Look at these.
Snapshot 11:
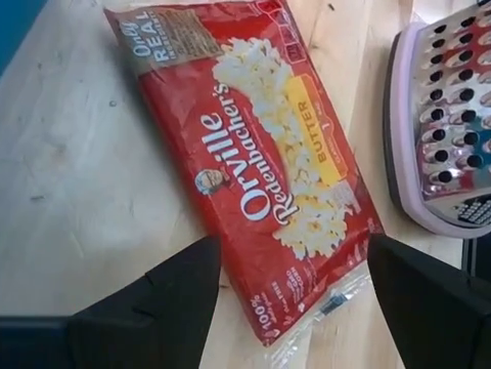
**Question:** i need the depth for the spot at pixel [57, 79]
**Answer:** 0.136 m

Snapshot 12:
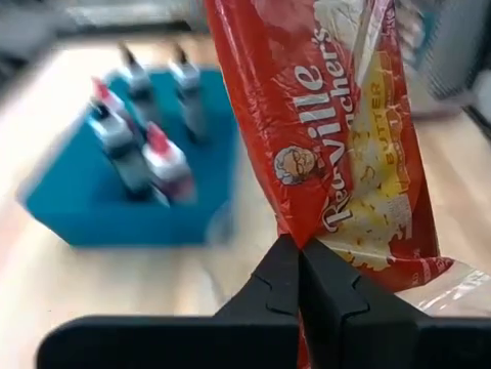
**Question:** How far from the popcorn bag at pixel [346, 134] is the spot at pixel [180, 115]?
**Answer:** 0.405 m

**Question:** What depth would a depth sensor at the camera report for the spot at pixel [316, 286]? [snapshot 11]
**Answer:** 0.164 m

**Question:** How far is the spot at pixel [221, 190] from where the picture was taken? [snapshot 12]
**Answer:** 0.403 m

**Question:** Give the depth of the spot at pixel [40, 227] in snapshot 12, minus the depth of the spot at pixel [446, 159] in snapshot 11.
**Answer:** 0.198 m

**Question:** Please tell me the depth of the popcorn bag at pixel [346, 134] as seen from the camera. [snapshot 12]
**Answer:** 0.110 m

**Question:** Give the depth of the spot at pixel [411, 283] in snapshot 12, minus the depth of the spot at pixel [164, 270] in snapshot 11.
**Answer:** 0.046 m

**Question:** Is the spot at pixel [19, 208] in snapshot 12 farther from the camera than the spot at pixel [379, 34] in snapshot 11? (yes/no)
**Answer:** yes

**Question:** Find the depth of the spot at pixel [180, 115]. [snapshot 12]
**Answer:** 0.485 m

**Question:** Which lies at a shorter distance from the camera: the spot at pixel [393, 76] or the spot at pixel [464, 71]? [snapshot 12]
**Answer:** the spot at pixel [393, 76]

